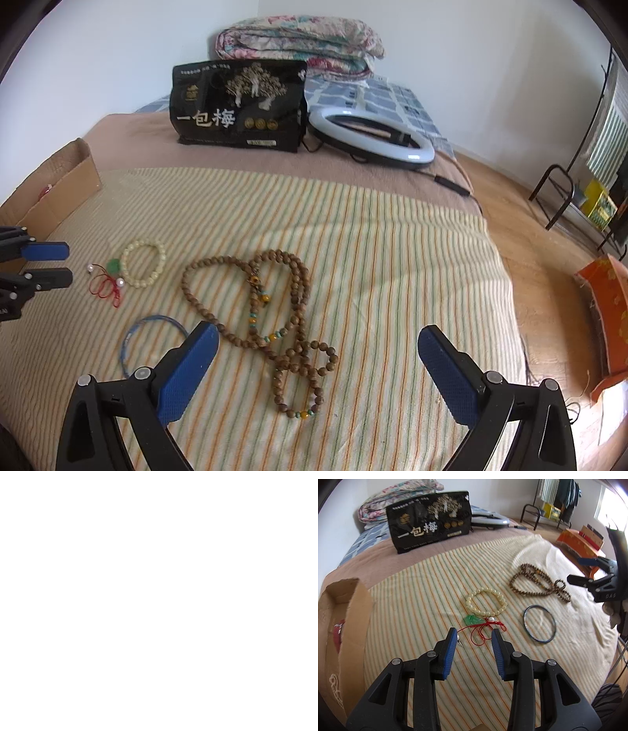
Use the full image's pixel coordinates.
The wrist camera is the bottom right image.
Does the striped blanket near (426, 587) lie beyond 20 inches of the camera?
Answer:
no
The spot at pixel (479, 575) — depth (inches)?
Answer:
9 inches
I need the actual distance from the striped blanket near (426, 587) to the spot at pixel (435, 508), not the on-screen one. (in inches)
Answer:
9 inches
